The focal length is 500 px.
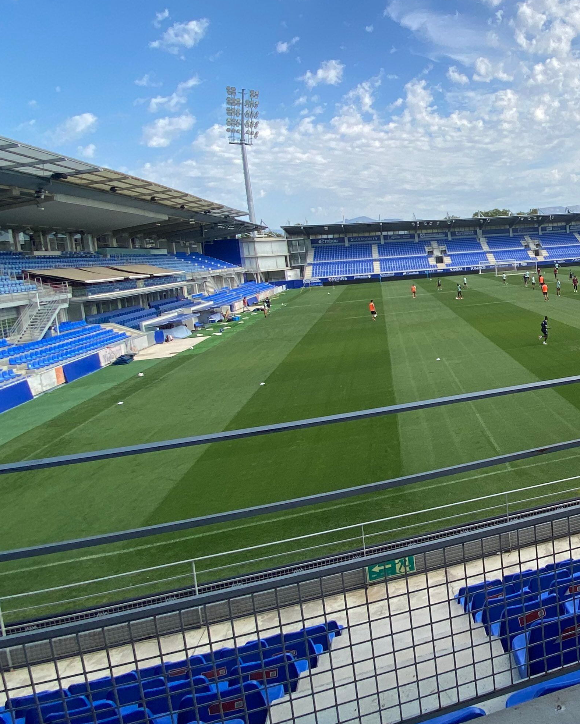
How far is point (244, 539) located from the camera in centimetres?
773

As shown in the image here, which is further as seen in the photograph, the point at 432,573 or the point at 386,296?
the point at 386,296

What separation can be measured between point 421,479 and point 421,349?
17845mm

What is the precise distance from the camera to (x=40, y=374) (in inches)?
749

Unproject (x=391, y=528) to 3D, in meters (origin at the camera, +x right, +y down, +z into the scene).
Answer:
(1.46, 2.40, 7.33)

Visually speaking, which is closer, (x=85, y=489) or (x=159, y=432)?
(x=85, y=489)

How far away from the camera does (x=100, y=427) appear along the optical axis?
47.0 feet

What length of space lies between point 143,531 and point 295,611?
4.11m

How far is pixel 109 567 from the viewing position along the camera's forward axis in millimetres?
7522

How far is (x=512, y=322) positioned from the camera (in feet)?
77.3

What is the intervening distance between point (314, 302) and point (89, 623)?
40.8 meters

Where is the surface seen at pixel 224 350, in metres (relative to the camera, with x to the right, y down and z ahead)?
(-3.18, -0.59, 24.50)

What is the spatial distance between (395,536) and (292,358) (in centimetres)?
1386

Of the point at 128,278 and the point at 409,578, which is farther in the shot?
the point at 128,278

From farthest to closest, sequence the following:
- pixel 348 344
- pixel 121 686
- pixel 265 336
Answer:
pixel 265 336, pixel 348 344, pixel 121 686

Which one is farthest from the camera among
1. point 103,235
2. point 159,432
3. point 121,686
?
point 103,235

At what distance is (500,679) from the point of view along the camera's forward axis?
3.79 meters

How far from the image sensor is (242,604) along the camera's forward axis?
4.74 meters

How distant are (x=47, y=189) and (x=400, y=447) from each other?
21.9m

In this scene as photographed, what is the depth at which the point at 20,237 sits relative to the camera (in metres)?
29.8

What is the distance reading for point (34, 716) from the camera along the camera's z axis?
295 cm

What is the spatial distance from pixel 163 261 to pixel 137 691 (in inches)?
1701

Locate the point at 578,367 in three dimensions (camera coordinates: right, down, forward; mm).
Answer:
(8527, 164, 14913)
